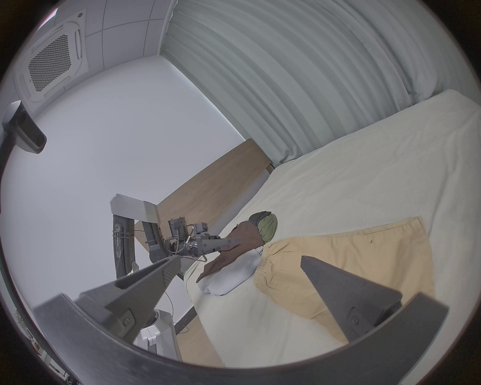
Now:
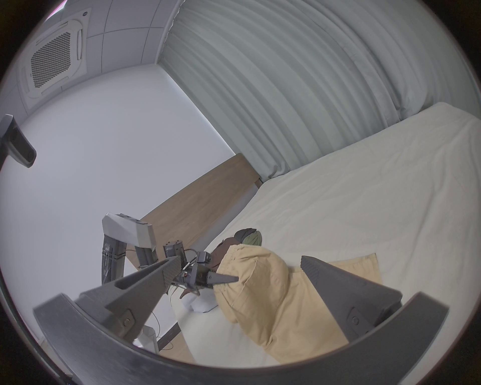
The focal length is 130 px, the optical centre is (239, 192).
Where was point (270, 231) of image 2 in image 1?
[285, 214]
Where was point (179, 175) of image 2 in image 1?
[190, 162]
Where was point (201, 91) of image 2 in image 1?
[207, 77]
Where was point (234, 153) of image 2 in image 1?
[244, 139]
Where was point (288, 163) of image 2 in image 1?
[300, 147]
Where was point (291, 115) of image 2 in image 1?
[302, 98]
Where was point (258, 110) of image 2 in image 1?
[267, 94]
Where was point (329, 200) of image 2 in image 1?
[344, 181]
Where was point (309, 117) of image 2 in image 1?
[320, 100]
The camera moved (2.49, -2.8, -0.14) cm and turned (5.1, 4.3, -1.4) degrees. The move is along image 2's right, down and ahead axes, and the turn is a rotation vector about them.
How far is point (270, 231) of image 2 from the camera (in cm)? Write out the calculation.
Same point in image 1: (285, 214)
Lens distortion: small
With the camera's turn undone = (285, 214) rotated by (-5.1, -4.3, 1.4) degrees = (274, 226)
Parallax in y = 226 - 231 = -5 px, too small to triangulate
Depth ≈ 63.1 cm
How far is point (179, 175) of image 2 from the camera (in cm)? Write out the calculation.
Same point in image 1: (190, 162)
Lens distortion: small
With the camera's turn undone = (190, 162) rotated by (-5.1, -4.3, 1.4) degrees = (180, 172)
Parallax in y = 172 - 175 = -3 px, too small to triangulate
Depth ≈ 113.4 cm
